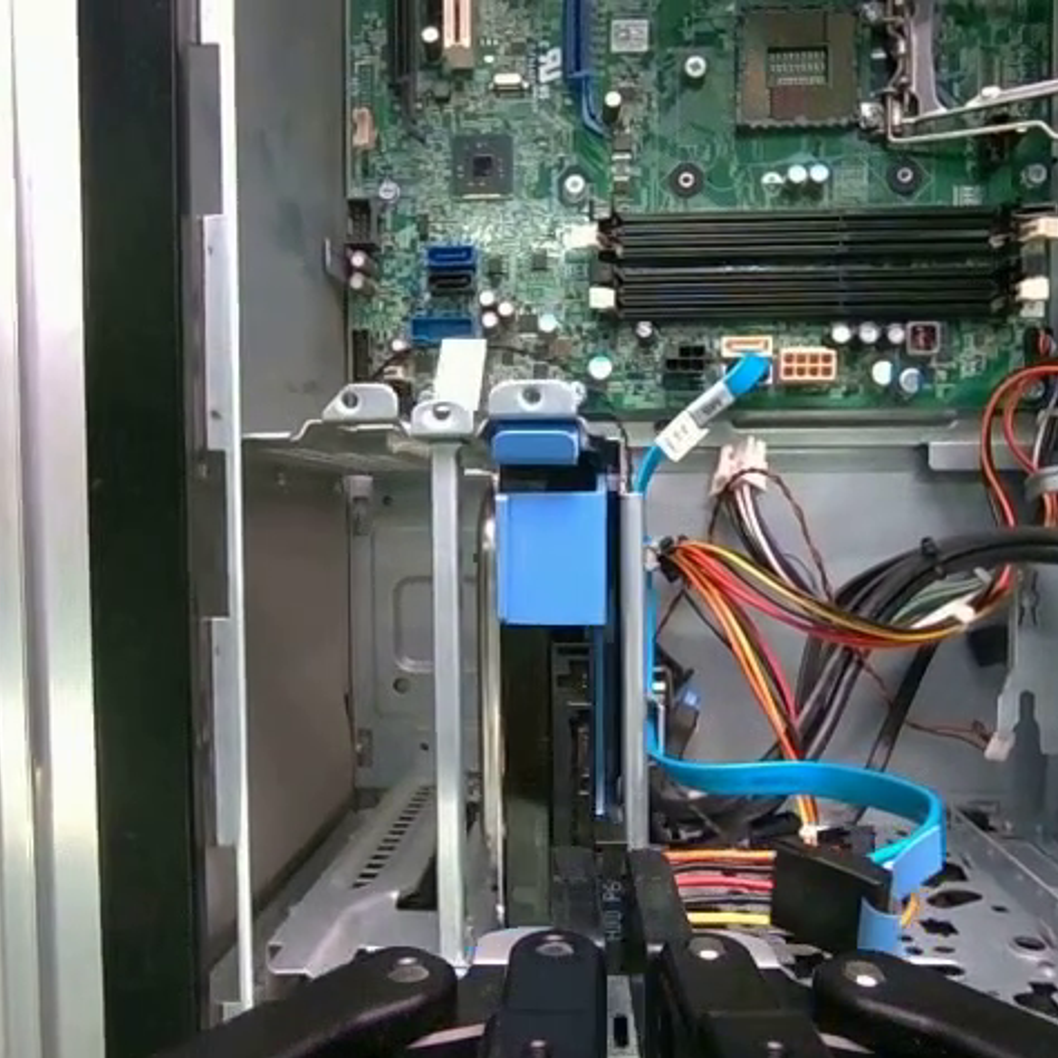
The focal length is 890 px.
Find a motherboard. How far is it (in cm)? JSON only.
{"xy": [626, 190], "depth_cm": 30.8}
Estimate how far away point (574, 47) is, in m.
0.299
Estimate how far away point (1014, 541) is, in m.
0.250
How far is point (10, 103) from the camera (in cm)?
33.9
